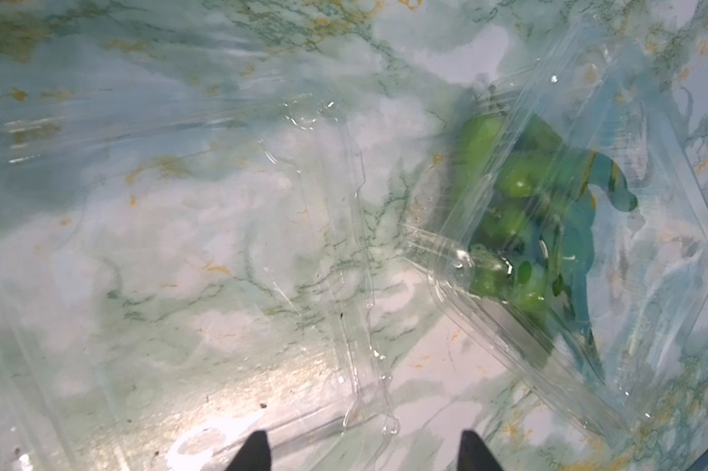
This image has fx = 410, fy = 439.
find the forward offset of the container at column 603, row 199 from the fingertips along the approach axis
20.4 centimetres
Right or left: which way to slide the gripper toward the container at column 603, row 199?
right
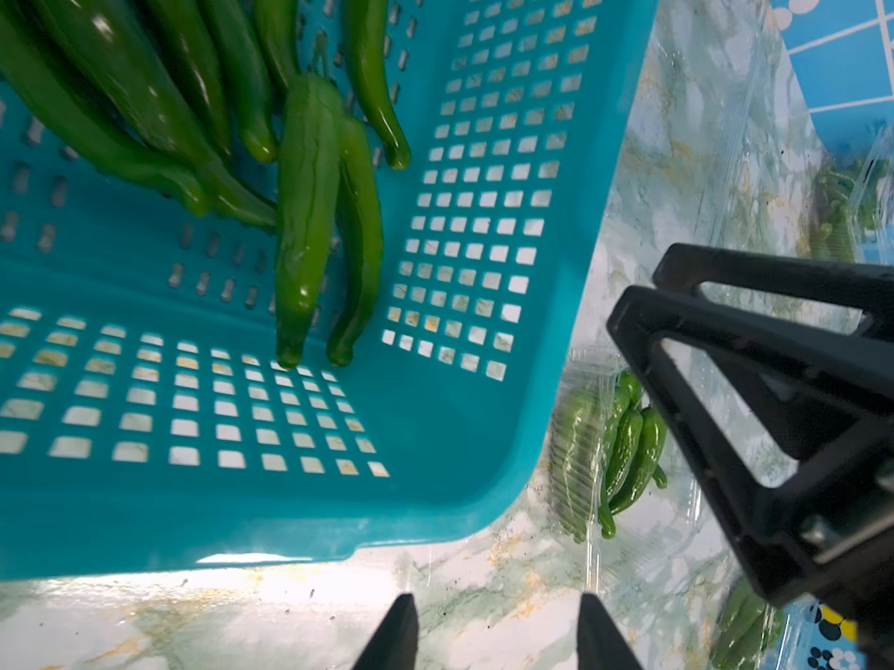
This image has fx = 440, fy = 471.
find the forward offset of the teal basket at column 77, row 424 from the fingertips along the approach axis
3.2 centimetres
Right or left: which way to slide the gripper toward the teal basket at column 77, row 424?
left
